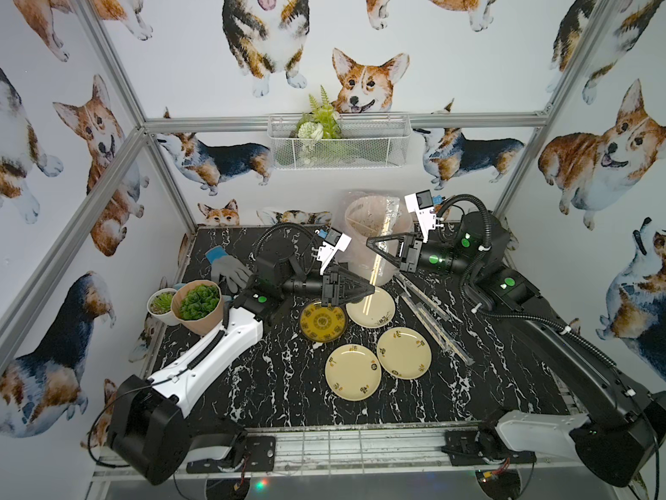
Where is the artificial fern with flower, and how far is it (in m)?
(320, 135), 0.831 m
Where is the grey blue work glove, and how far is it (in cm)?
(236, 274), 106.4 cm
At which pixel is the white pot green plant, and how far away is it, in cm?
(159, 301), 90.1 cm
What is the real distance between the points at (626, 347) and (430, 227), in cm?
59.1
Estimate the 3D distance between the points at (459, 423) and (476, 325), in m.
0.289
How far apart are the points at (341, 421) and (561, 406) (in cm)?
56.7
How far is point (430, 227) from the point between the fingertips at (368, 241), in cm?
11.8
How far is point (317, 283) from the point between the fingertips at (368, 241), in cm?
12.7
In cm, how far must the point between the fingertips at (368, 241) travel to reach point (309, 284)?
14.1
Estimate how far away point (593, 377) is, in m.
0.422
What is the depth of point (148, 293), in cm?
94.4
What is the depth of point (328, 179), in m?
1.143
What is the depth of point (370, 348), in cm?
91.7
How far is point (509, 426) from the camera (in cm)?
62.3
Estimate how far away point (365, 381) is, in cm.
85.7
